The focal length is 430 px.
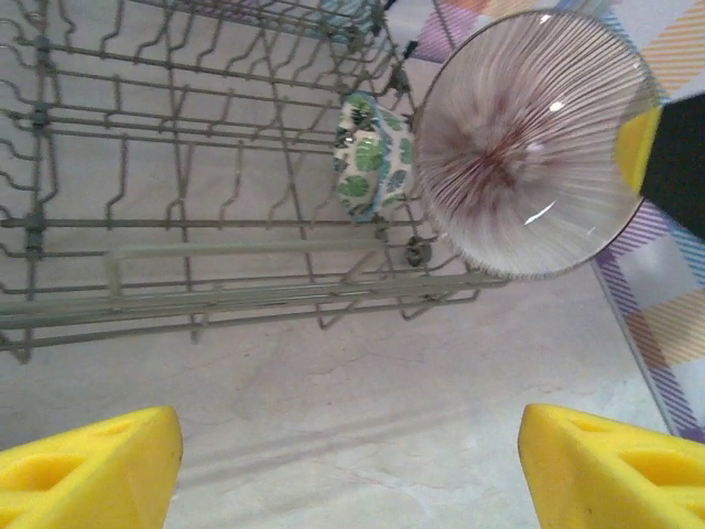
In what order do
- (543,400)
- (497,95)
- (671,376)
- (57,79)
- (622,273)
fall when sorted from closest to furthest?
(497,95), (57,79), (543,400), (671,376), (622,273)

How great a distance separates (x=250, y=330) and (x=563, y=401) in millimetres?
373

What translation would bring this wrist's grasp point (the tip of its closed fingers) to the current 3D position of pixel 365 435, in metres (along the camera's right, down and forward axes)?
(0.016, 0.119, 0.298)

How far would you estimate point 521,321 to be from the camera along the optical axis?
0.531 metres

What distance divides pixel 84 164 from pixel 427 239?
0.356m

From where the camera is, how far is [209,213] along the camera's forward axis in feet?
1.397

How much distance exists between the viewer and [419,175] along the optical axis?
20.7 centimetres

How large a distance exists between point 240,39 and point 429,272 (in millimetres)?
378

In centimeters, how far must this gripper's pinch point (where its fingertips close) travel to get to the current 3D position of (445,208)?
14.5

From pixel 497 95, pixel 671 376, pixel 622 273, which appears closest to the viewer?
pixel 497 95

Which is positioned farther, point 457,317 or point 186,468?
point 457,317

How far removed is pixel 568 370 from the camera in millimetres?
527

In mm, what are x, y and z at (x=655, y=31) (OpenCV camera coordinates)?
(452, -342, 626)

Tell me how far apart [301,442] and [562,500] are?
1.045ft

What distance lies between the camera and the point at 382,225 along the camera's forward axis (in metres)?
0.485

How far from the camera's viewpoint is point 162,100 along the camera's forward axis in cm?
45.8

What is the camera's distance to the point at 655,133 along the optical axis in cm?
16.8

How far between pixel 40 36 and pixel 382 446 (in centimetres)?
50.8

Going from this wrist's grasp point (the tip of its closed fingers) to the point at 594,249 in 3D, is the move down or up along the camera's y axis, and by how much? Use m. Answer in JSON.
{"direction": "up", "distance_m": 0.043}

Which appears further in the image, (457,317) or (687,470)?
(457,317)

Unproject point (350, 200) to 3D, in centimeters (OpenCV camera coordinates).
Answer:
(0.5, -7.2, 47.7)

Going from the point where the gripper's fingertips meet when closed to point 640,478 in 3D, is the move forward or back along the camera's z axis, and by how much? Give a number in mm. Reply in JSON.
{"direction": "back", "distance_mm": 32}

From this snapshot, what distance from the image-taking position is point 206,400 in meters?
0.352

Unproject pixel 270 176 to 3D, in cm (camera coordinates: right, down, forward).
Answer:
(-8.3, -9.7, 47.2)

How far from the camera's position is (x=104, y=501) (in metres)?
0.066

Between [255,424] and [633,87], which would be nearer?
[633,87]

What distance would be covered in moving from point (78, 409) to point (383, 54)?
578mm
